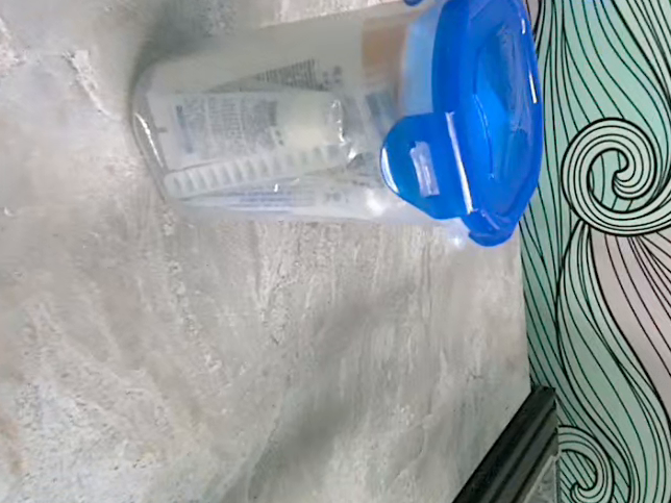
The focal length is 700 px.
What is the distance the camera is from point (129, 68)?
0.29 meters

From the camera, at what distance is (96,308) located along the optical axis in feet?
0.91

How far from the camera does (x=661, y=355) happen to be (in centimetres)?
69.4

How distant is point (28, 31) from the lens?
0.25 meters

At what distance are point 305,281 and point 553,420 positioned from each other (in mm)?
487

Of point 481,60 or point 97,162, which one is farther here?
point 97,162

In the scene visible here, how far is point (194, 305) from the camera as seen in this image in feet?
1.04

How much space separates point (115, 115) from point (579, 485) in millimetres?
687

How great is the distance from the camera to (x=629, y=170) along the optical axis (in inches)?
26.21

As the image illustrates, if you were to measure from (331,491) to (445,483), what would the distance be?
0.16m

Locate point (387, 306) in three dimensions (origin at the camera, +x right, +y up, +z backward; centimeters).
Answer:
(3.6, -3.3, -45.2)

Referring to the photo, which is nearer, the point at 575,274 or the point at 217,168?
the point at 217,168

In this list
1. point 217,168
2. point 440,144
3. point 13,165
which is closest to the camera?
point 440,144

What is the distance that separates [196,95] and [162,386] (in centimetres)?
11.4

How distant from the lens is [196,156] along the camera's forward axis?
27.7 cm

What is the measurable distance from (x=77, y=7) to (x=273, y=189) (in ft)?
0.31

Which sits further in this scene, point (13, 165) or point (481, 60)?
point (13, 165)

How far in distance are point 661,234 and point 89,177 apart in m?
0.57

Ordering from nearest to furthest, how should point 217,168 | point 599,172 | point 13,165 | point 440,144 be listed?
point 440,144, point 13,165, point 217,168, point 599,172

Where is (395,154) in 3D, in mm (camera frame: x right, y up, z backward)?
(20, 28, -218)

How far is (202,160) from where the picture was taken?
0.28 m

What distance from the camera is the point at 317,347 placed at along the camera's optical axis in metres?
0.39

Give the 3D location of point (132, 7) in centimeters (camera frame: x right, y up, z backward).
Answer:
(-7.7, 9.0, -28.8)
